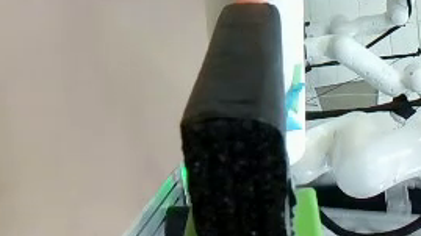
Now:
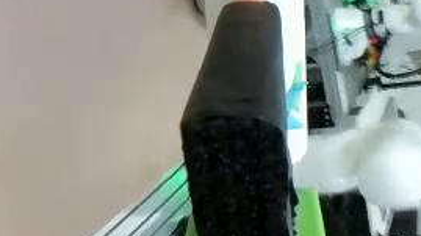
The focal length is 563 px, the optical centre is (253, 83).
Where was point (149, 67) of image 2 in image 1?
[190, 37]
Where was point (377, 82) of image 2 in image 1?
hidden
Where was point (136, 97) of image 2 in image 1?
[185, 61]
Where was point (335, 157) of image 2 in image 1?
[307, 148]
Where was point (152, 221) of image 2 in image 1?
hidden
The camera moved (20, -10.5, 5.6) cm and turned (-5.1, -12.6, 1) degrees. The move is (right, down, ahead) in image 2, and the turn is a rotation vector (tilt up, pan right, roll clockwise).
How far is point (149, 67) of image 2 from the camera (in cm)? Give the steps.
In image 1: (190, 37)
Lens distortion: small
With the camera's turn undone = (190, 37) rotated by (5.1, 12.6, -1) degrees = (313, -14)
Parallax in x = 313 − 149 = 164 px
Pixels from centre = 313 − 253 = 60 px
Depth = (focal length × move right − pixels from centre × move ahead) / parallax = (563 × 20 − 60 × 5.6) / 164 = (11260 − 336) / 164 = 10924 / 164 = 66.6 cm
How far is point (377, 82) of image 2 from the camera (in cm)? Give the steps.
In image 1: hidden, so can't triangulate
Depth ≈ 273.3 cm
